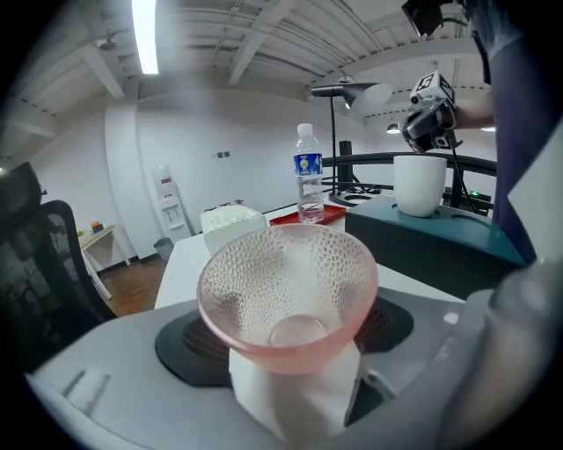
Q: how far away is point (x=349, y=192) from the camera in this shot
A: 0.57 metres
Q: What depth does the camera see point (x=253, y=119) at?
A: 2.11 metres
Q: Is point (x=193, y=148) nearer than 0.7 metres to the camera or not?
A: nope
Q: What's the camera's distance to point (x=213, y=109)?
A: 1.71 metres
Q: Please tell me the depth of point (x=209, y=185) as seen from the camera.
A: 2.06 metres
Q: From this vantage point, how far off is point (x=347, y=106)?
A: 2.88 metres
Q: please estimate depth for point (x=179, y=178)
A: 1.77 metres
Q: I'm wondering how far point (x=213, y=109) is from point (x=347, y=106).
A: 3.48 metres
